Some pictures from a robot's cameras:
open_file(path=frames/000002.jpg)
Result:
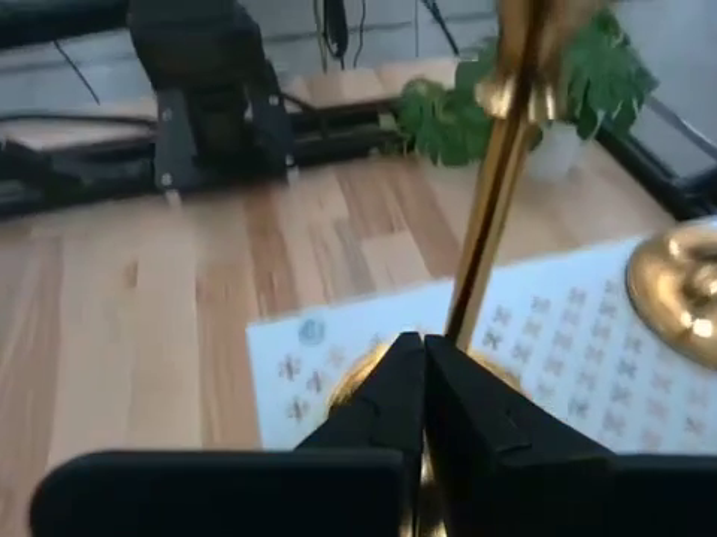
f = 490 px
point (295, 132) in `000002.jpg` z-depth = 46 centimeters
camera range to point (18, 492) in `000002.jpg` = 27 centimeters
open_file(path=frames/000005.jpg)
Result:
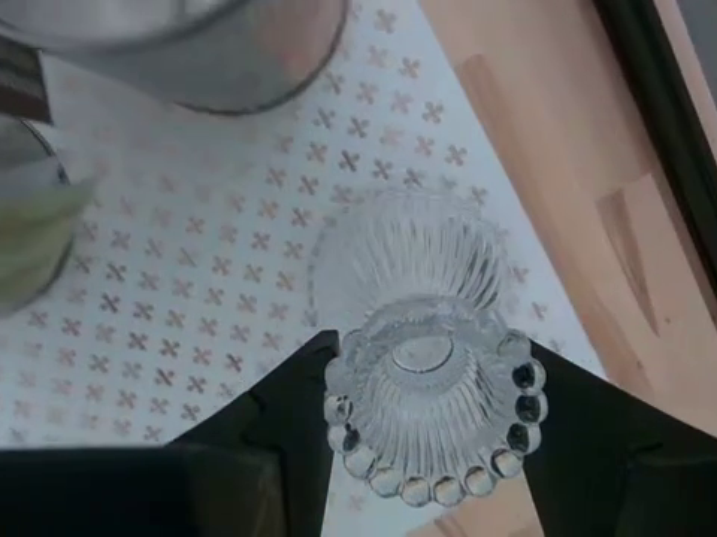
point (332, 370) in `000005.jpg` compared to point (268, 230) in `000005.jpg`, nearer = point (332, 370) in `000005.jpg`
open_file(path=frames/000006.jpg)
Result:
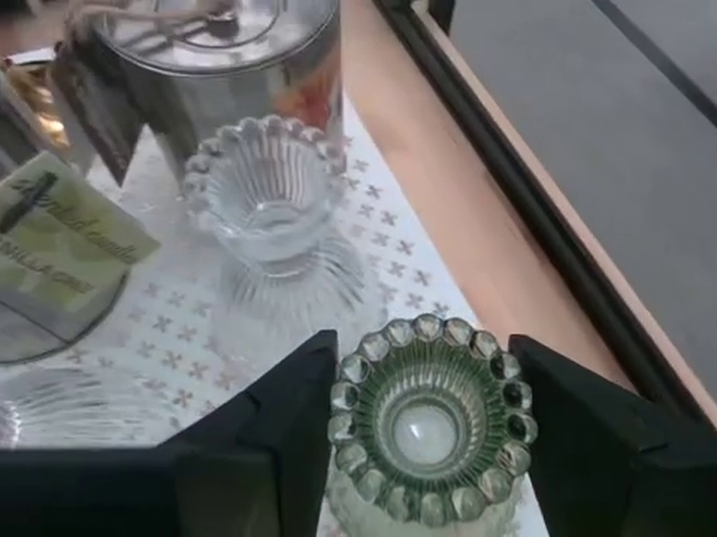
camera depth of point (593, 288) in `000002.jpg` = 18 centimeters
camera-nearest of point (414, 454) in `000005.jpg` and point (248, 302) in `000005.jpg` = point (414, 454) in `000005.jpg`
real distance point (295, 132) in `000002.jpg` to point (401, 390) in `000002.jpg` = 42 centimeters
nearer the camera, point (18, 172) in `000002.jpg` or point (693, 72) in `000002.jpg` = point (18, 172) in `000002.jpg`
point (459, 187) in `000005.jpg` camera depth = 16 centimeters
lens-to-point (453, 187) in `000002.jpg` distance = 44 centimeters
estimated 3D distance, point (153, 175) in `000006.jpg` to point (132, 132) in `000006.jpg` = 5 centimeters
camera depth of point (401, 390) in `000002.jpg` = 8 centimeters
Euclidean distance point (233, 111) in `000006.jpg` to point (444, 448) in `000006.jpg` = 12 centimeters
